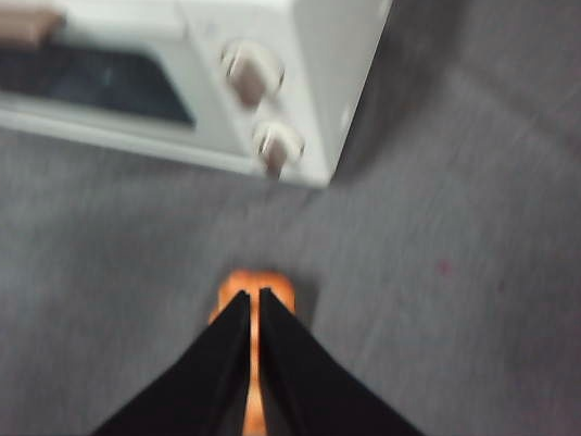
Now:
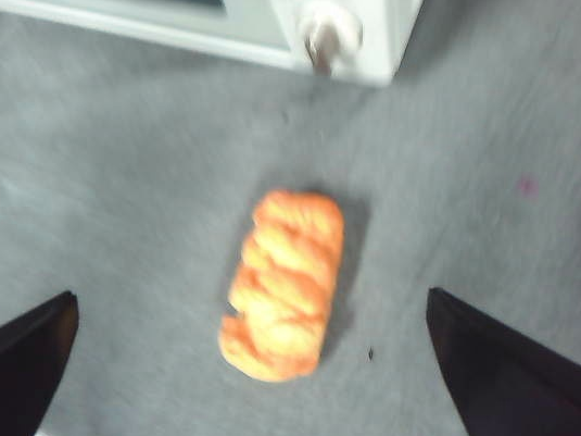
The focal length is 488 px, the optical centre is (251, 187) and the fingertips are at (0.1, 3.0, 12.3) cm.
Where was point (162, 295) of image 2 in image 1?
[133, 370]
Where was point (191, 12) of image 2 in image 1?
[166, 127]
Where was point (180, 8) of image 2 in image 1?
[157, 124]
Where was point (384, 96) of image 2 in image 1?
[327, 196]
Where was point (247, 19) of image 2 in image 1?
[212, 133]
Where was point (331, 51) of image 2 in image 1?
[280, 159]
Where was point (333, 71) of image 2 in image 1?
[282, 174]
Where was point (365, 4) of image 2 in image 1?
[302, 124]
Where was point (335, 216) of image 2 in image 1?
[287, 292]
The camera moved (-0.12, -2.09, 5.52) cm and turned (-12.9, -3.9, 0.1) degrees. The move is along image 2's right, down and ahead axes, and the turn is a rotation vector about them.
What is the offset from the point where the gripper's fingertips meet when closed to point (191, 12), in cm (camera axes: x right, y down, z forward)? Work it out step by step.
Same point in image 1: (166, 127)
Lens distortion: small
Without the rotation = (166, 127) rotated by (12.9, 3.9, -0.1) degrees = (196, 12)
Shift in x = 196 − 191 = 5 px, too small to triangulate
Depth by eye ≈ 32.4 cm
Right of the camera = (x − centre x) × depth ÷ focal length = (191 − 251) × 32.4 ÷ 488 = -4.0 cm
Down from the camera = (y − centre y) × depth ÷ focal length = (12 − 187) × 32.4 ÷ 488 = -11.6 cm
From the fingertips = (right, down, depth) − fingertips = (-4.0, -11.6, 32.4) − (0.1, 3.0, 12.3) = (-4.1, -14.6, 20.1) cm
Would closing now pinch that exact spot? no
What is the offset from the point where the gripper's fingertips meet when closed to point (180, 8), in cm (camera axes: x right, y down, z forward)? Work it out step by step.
Same point in image 1: (157, 124)
Lens distortion: small
Without the rotation = (157, 124) rotated by (12.9, 3.9, -0.1) degrees = (187, 8)
Shift in x = 187 − 180 = 7 px, too small to triangulate
Depth by eye ≈ 32.4 cm
Right of the camera = (x − centre x) × depth ÷ focal length = (180 − 251) × 32.4 ÷ 488 = -4.7 cm
Down from the camera = (y − centre y) × depth ÷ focal length = (8 − 187) × 32.4 ÷ 488 = -11.9 cm
From the fingertips = (right, down, depth) − fingertips = (-4.7, -11.9, 32.4) − (0.1, 3.0, 12.3) = (-4.8, -14.9, 20.1) cm
Would closing now pinch that exact spot? no
